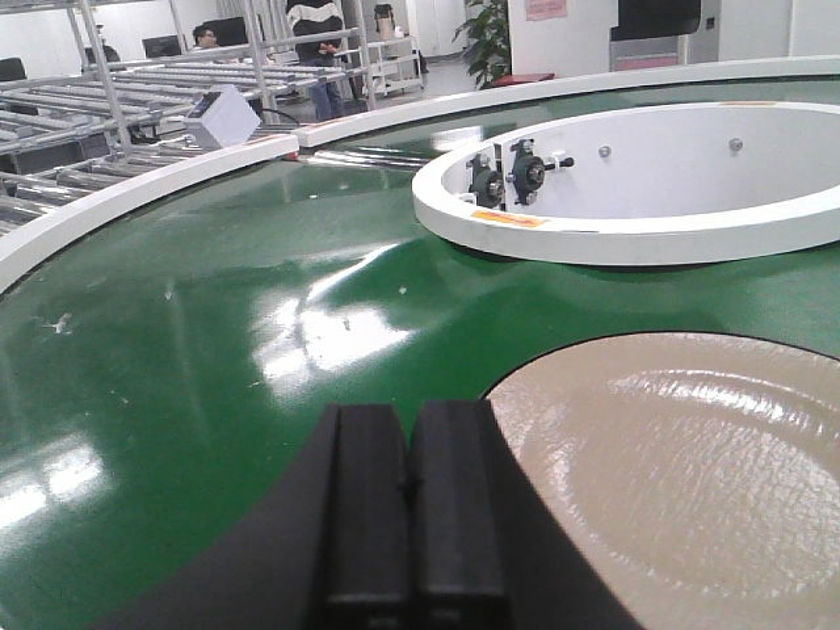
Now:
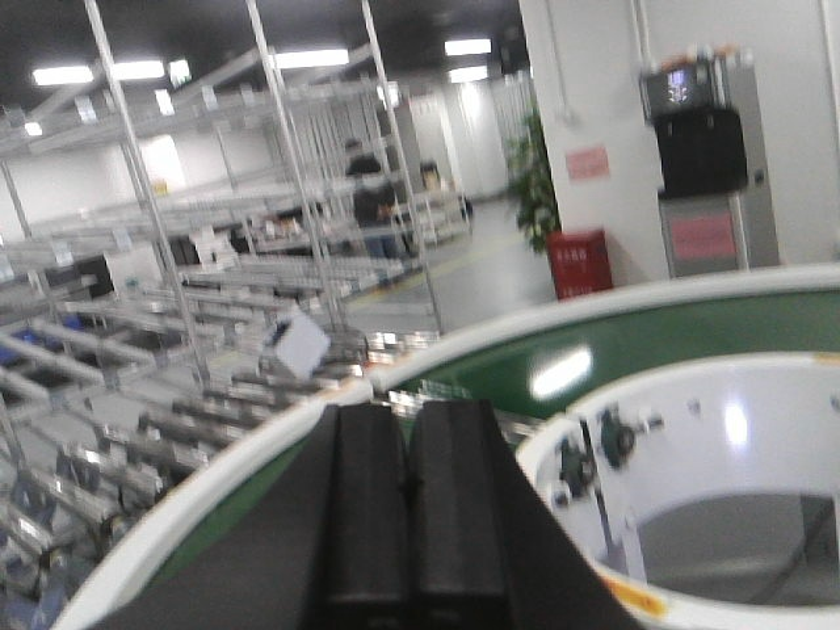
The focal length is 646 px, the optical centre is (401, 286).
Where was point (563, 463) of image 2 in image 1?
[473, 179]
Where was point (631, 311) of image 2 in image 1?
[563, 97]
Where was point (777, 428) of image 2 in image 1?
[678, 171]
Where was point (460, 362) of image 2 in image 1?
[388, 130]
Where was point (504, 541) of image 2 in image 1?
on the gripper
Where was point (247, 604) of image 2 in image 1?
on the gripper
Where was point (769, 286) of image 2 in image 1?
[697, 76]
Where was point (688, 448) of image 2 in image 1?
[594, 189]
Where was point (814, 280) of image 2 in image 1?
[740, 69]
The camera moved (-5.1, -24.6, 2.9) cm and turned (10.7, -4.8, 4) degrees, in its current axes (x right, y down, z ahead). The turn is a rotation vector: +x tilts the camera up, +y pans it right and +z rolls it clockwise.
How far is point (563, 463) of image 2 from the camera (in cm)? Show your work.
Same point in image 1: (473, 179)
Lens distortion: small
With the camera's turn undone = (473, 179) rotated by (-10.7, 4.8, -4) degrees = (524, 293)
Disparity in y = 293 - 463 = -170 px
Pixels from centre = 293 - 286 = 7 px
Depth = (focal length * move down - pixels from centre * move ahead) / disparity = (646 * (-24.6) - 7 * 2.9) / (-170) = (-15891.6 - 20.3) / (-170) = -15911.9 / (-170) = 93.6 cm
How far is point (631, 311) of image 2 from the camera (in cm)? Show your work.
Same point in image 1: (563, 97)
Lens distortion: small
With the camera's turn undone = (563, 97) rotated by (-10.7, 4.8, -4) degrees = (605, 207)
Disparity in y = 207 - 311 = -104 px
Pixels from centre = 207 - 286 = -79 px
Depth = (focal length * move down - pixels from centre * move ahead) / disparity = (646 * (-24.6) - (-79) * 2.9) / (-104) = (-15891.6 - (-229.1)) / (-104) = -15662.5 / (-104) = 150.6 cm
